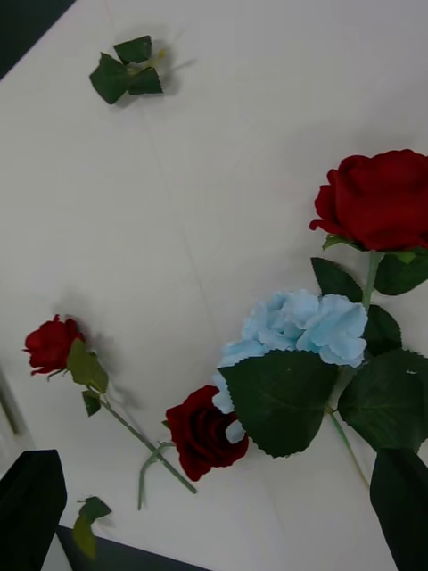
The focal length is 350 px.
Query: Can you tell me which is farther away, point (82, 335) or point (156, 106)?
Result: Point (82, 335)
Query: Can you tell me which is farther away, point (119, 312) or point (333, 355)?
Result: Point (119, 312)
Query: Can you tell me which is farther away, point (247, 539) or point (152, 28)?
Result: Point (247, 539)
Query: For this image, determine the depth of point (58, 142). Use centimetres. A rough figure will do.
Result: 41 centimeters
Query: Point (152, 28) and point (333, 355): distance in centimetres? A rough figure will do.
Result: 33 centimeters
